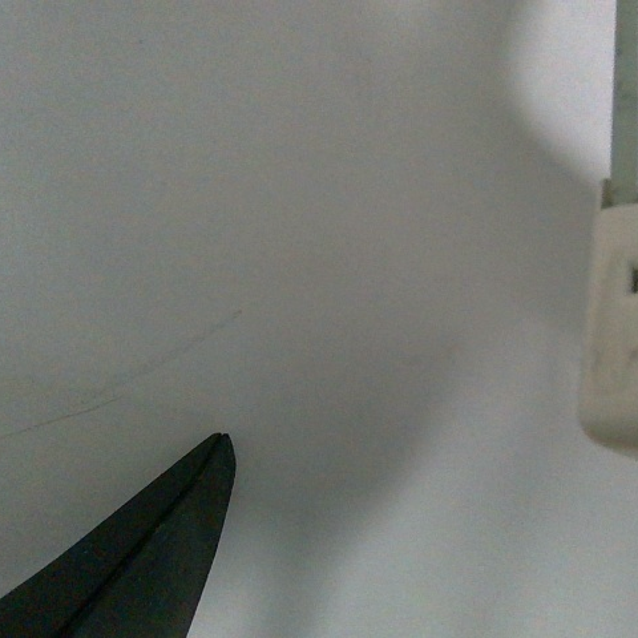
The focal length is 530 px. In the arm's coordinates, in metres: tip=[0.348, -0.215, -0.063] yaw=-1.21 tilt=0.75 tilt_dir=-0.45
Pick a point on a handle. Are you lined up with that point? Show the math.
Handle: at (628, 334)
Going straight down, the gripper lands at: (373, 418)
Offset right in the picture ≈ -0.013 m (measured parallel to the ground, though from here the point appears right of the landing spot)
Offset up in the picture ≈ 0.023 m
Picture right, in the arm's axes = (cos(yaw), sin(yaw)) = (cos(-1.21), sin(-1.21)) = (0.353, -0.936)
Picture up, in the arm's axes = (-sin(yaw), cos(yaw)) = (0.936, 0.353)
Move = offset right × picture right + offset up × picture up = -0.013 × (0.353, -0.936) + 0.023 × (0.936, 0.353) = (0.017, 0.020) m
Target = tip + move = (0.348, -0.215) + (0.017, 0.020) = (0.365, -0.195) m
Length of the move = √(0.017² + 0.020²) = 0.026 m
Lined up (within 0.02 m)? 0.026 ≥ 0.02, so no
